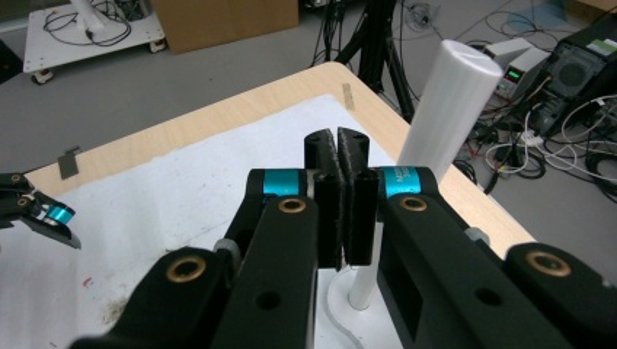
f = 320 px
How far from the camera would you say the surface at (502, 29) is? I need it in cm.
179.4 centimeters

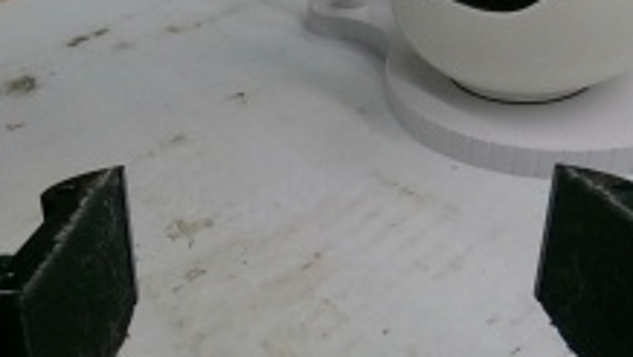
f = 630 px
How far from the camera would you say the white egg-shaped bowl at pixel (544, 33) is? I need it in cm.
26.1 centimeters

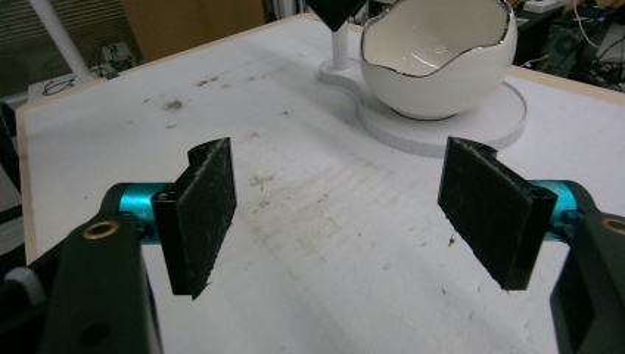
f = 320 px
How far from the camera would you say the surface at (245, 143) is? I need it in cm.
33.6 centimeters

